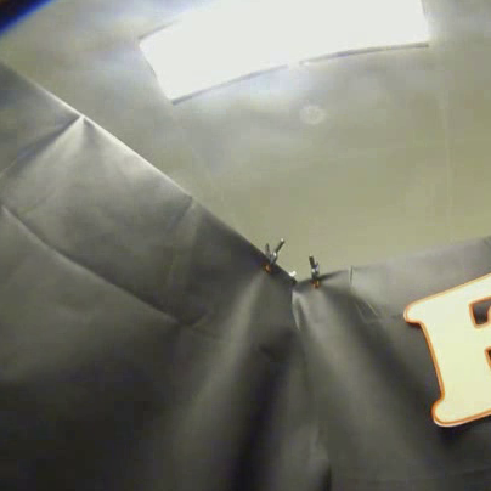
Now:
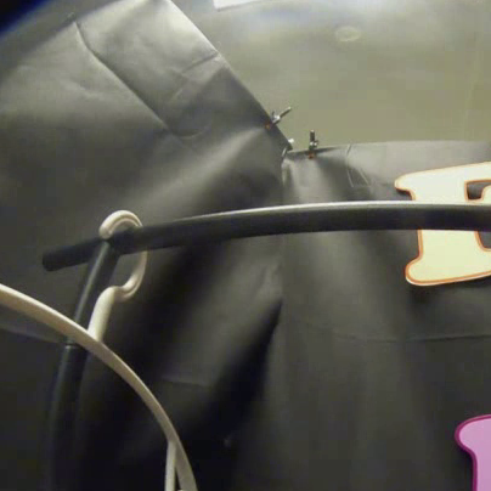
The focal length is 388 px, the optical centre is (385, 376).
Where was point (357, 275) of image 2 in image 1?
[388, 418]
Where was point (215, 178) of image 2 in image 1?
[239, 361]
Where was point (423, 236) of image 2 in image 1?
[441, 372]
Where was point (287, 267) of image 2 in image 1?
[326, 428]
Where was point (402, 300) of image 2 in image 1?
[433, 439]
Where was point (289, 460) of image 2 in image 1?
out of view
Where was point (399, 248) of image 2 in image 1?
[422, 387]
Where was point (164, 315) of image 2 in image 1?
out of view
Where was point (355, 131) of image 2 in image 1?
[345, 222]
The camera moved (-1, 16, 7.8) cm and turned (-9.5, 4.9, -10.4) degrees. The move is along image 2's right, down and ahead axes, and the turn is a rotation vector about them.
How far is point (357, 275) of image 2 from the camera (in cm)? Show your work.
Same point in image 1: (388, 418)
Lens distortion: too large to triangulate
Depth: about 61.0 cm
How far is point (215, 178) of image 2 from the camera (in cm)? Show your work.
Same point in image 1: (239, 361)
Lens distortion: too large to triangulate
Depth: about 47.0 cm
